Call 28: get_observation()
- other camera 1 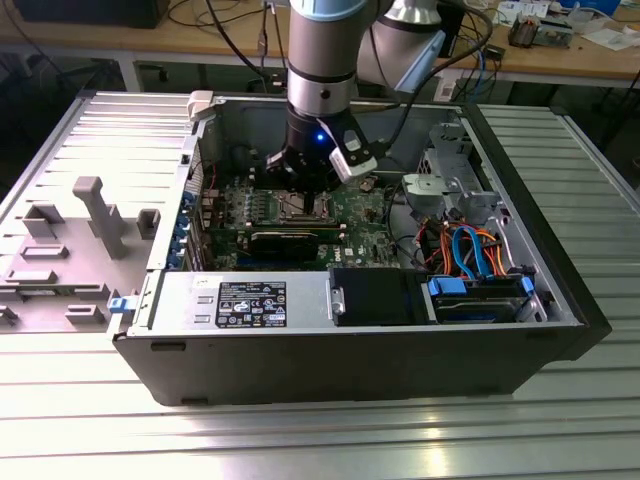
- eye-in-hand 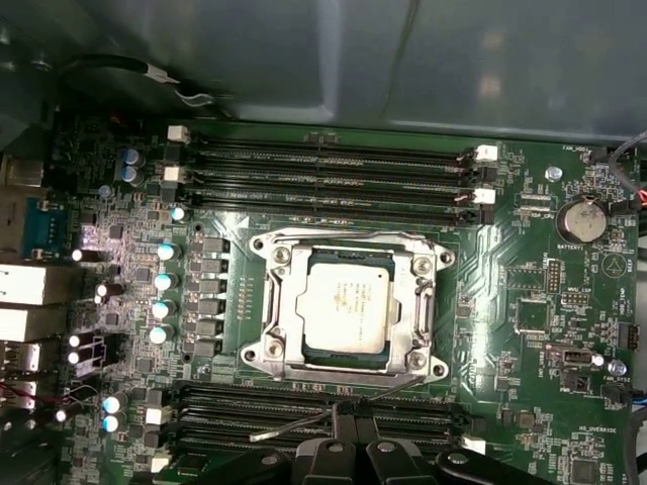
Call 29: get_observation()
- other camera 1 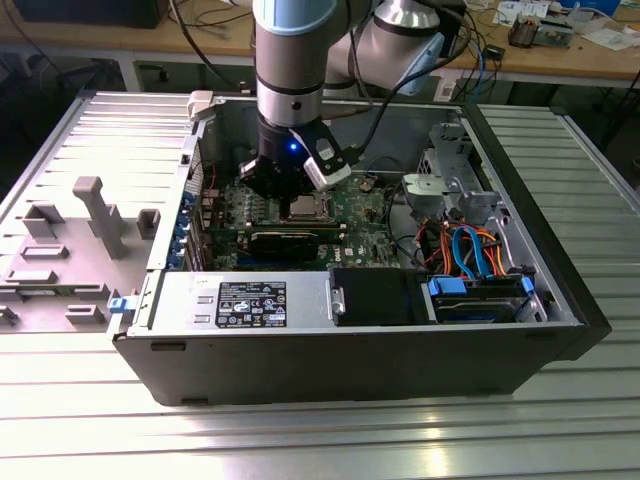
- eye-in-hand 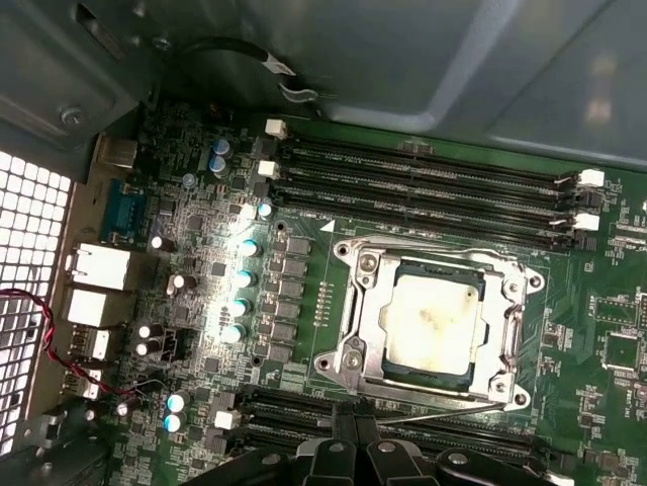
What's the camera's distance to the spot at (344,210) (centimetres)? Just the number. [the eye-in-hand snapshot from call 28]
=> 20.2
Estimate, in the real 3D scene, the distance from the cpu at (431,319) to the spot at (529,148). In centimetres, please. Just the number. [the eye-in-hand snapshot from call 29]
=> 9.6
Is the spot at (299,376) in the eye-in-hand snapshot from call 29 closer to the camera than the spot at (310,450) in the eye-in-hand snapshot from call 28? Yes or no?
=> no
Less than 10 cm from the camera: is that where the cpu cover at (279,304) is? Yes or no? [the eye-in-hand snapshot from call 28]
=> no
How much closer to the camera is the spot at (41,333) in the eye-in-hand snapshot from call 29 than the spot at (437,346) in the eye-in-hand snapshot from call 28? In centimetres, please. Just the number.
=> 3.6
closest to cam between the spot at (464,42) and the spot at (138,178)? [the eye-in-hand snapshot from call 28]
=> spot at (464,42)
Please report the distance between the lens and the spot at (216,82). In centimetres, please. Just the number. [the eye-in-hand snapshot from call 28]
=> 17.6
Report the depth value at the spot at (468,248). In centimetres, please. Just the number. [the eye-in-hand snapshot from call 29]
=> 19.3
